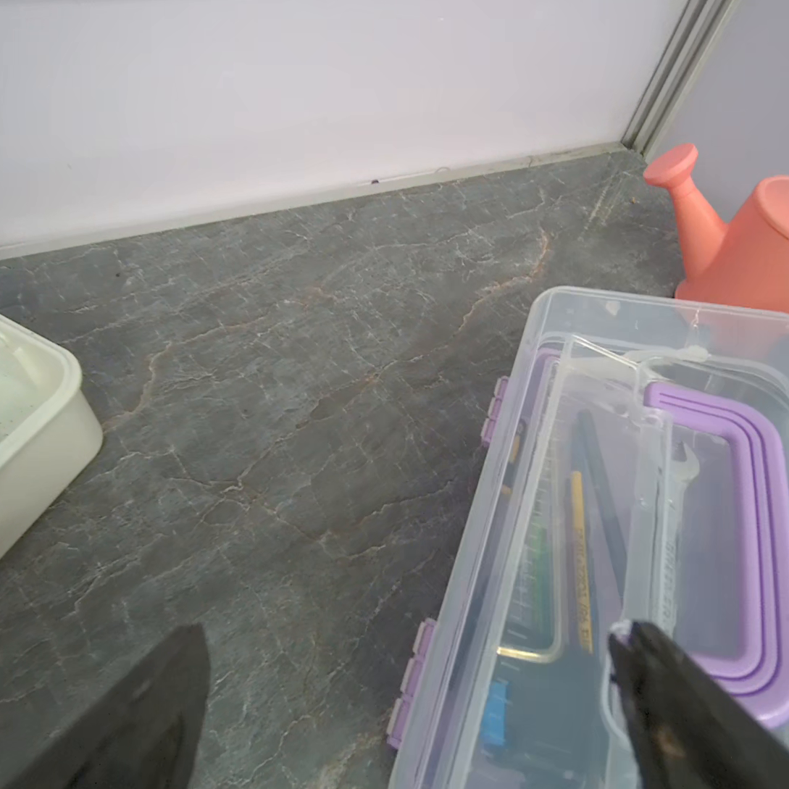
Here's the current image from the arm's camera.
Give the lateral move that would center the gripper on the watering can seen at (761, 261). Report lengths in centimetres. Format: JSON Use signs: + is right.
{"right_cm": 29.7}
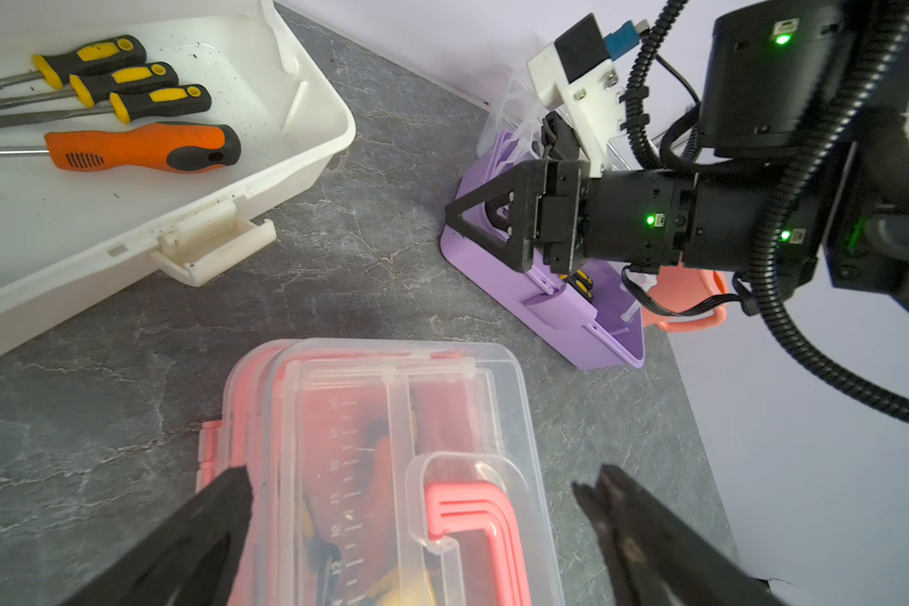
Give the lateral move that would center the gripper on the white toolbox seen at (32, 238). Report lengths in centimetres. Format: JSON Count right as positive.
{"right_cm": -21.3}
